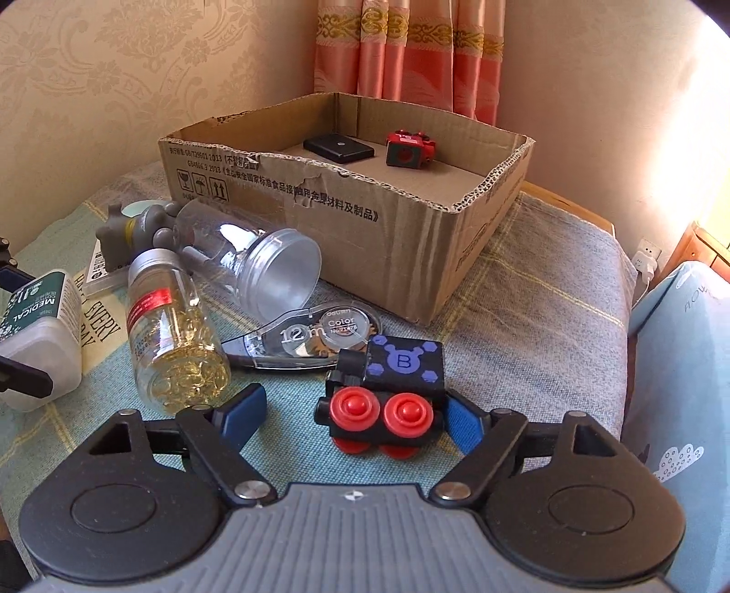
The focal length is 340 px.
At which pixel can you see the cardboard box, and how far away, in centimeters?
(365, 215), 16.0 centimeters

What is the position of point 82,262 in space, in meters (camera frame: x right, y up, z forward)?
(-0.247, 0.045, 0.235)

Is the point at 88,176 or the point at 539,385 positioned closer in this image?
the point at 539,385

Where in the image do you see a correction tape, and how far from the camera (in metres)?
[310,338], 0.173 metres

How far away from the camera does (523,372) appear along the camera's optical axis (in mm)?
173

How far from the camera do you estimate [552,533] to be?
0.129ft

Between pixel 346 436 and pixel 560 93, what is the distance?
105.4 centimetres

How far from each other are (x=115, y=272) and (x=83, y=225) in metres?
0.15

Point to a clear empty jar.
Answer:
(256, 262)

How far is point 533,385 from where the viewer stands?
0.550 feet

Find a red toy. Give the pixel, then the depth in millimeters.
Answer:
(409, 148), 313 millimeters

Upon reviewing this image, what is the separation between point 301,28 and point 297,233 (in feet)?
1.83

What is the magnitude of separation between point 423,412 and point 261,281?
3.78 inches

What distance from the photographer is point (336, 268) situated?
19.6 centimetres

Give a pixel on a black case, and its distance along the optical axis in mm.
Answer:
(339, 147), 337 mm

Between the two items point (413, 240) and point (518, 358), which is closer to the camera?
point (413, 240)

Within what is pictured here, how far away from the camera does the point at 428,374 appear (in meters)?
0.14

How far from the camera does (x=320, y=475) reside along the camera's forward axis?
0.14 meters

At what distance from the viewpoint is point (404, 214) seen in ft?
0.48

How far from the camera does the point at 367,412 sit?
0.12 metres

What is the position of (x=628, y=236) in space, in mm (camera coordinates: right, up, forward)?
(872, 241, 791)

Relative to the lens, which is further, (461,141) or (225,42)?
(225,42)
